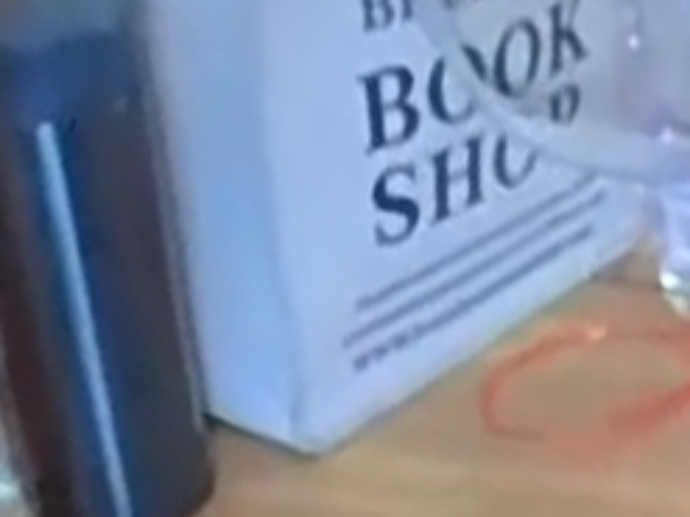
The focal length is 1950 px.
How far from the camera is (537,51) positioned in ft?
2.669

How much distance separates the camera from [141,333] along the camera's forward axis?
72.5cm

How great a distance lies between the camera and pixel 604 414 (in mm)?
767

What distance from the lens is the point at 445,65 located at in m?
0.759

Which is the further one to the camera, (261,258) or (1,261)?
(261,258)

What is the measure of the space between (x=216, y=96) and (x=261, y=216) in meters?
0.050

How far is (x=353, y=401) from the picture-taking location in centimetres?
80.1

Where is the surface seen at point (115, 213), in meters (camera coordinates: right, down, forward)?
(-0.080, -0.016, 0.706)

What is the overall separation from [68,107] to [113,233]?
0.052 m

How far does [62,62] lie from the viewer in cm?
67.2

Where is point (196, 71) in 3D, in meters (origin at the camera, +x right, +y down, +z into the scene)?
(-0.054, -0.070, 0.741)

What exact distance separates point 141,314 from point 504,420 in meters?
0.158

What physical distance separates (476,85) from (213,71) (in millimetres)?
103

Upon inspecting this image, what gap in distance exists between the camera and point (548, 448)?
743mm

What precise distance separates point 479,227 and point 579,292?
0.094 metres

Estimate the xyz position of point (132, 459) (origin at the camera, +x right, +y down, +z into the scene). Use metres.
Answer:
(-0.077, 0.074, 0.735)

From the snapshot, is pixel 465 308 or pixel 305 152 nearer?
pixel 305 152

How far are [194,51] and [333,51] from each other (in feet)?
0.170

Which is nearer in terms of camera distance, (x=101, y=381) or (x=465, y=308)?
(x=101, y=381)

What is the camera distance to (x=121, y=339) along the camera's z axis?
0.722m

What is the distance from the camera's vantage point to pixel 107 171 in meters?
0.698
